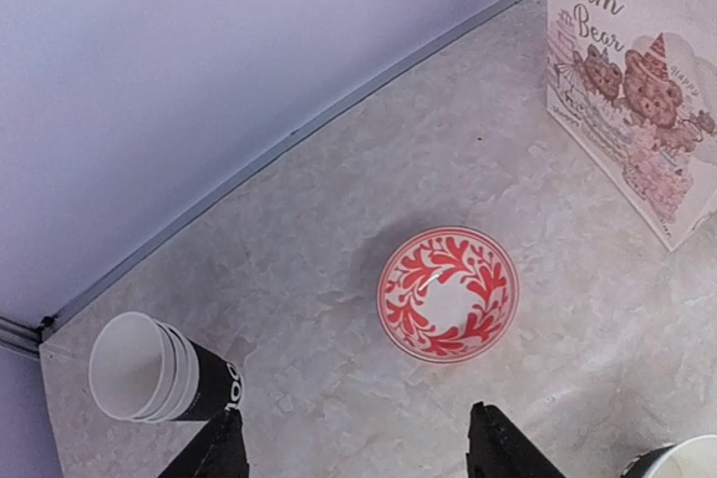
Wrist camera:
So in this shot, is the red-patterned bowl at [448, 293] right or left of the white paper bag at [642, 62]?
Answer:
Left.
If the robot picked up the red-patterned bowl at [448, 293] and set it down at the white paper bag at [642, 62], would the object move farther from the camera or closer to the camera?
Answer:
Closer.
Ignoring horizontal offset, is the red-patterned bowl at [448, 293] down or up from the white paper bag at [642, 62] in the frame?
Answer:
Down.
